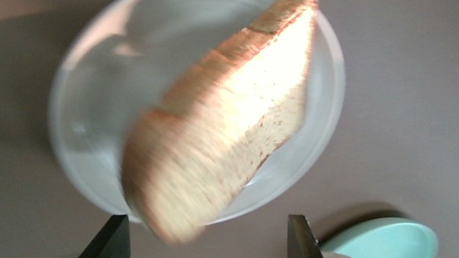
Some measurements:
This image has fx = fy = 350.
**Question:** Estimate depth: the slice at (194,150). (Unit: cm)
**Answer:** 15.9

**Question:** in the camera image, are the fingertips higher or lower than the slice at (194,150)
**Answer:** lower

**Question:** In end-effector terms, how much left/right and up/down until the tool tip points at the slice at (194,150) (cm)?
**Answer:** left 0.6; up 3.8

